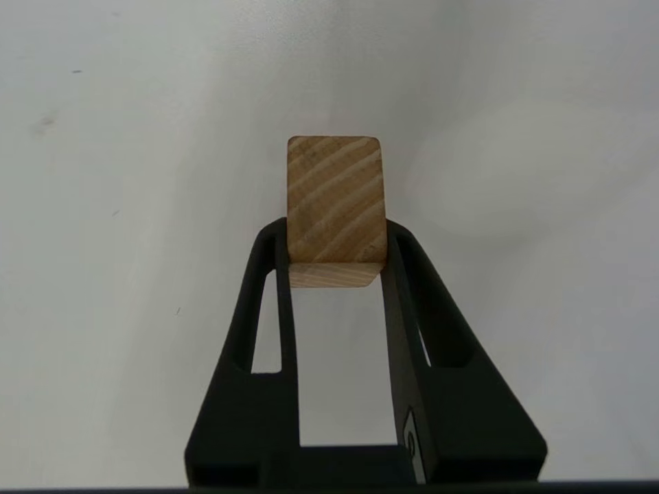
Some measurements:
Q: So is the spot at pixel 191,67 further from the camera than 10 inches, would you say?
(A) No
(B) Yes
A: (A)
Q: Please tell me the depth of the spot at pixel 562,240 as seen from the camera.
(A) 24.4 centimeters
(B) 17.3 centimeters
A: (B)
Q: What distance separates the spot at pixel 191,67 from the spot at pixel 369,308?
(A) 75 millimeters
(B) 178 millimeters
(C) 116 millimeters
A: (C)
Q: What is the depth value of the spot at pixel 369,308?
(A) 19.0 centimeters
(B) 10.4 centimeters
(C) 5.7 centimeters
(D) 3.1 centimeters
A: (A)
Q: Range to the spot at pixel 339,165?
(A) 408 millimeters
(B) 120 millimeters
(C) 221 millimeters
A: (B)
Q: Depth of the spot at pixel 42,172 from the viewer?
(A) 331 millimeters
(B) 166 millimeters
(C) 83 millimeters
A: (B)
